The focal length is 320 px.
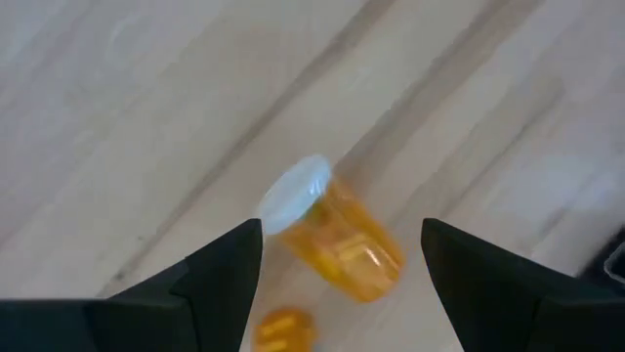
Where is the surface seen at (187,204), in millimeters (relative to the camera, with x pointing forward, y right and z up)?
(165, -67, -13)

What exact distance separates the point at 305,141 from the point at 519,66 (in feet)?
0.438

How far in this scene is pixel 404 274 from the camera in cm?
19.6

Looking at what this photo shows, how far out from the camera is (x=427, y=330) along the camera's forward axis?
20.7 centimetres

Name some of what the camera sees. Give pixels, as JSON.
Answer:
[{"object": "amber medicine bottle", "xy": [344, 247]}, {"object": "white cap", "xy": [294, 192]}]

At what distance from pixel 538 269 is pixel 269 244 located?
13.3cm

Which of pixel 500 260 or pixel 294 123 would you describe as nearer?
pixel 500 260

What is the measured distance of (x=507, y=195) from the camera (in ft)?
0.650

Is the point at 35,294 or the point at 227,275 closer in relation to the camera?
the point at 227,275

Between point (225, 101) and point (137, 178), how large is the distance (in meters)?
0.059

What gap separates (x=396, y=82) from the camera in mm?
172

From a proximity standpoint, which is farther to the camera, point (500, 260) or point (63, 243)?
point (63, 243)

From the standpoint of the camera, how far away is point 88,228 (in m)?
0.158

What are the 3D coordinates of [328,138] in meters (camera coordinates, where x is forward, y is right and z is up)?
(0.171, 0.007, 0.022)

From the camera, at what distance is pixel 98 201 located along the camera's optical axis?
157 millimetres

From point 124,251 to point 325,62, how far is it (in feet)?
0.471

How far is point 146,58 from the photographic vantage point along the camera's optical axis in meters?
0.148

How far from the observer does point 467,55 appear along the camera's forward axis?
0.577ft
